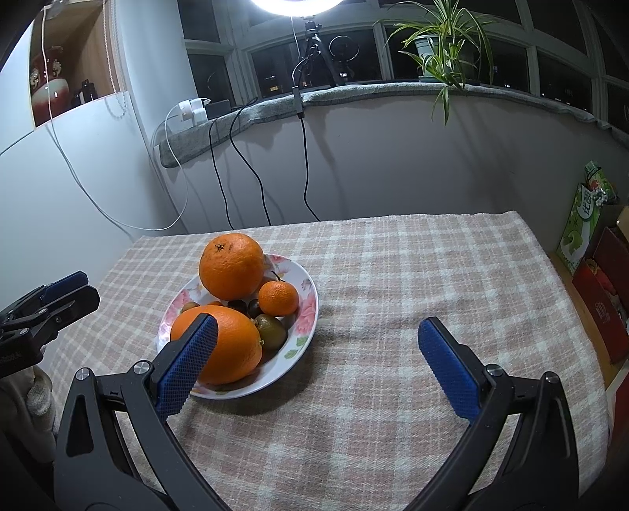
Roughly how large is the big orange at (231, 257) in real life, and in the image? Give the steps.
Real span ≈ 7.1 cm
Endpoints: (231, 232), (231, 300)
Span in pixels = 300 − 232 = 68 px
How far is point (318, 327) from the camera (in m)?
0.224
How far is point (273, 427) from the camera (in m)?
0.151
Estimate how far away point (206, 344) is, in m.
0.093
